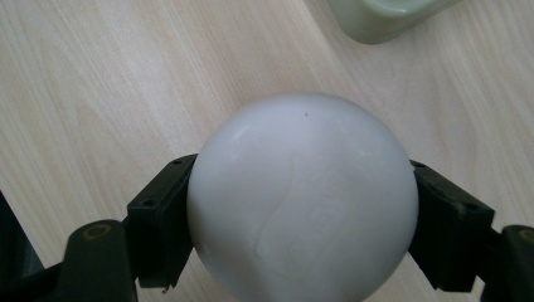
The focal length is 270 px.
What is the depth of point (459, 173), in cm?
15.6
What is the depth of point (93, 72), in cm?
15.8
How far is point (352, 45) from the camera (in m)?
0.15
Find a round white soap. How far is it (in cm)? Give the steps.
Pixel: (302, 196)
Edges: (188, 197), (417, 197)
Size in pixels = 417 - 188 = 229 px
Physical size ≈ 6.3 cm
Distance = focal length × physical size / size in pixels = 270 × 6.3 / 229 = 7.4 cm
